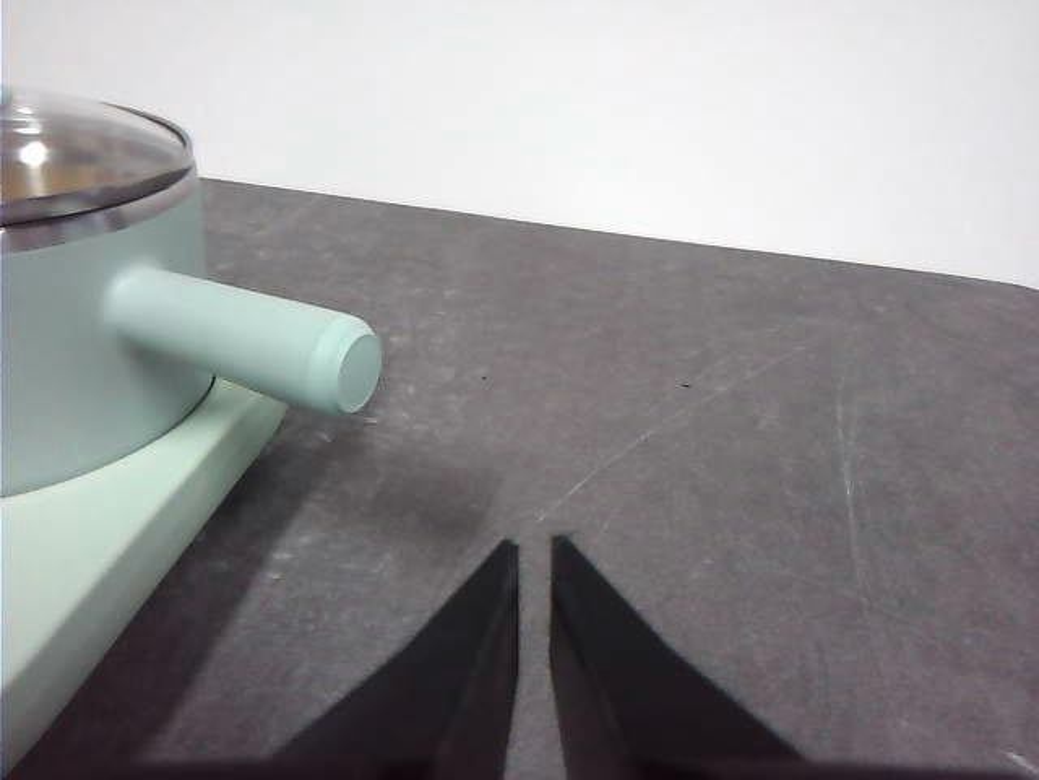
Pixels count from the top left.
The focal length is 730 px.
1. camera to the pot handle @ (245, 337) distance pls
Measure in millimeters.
216 millimeters
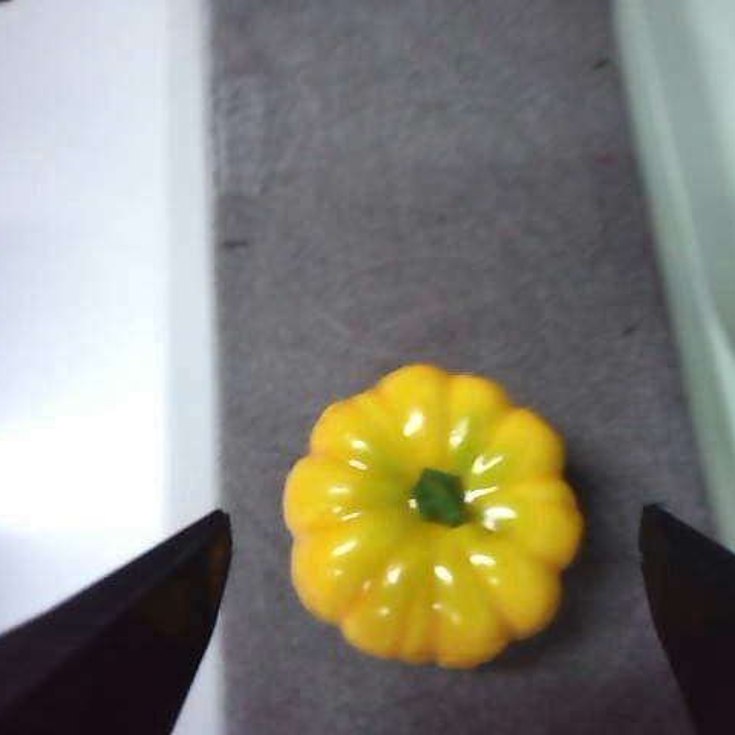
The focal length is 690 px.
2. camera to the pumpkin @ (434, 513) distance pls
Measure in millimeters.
157 millimeters
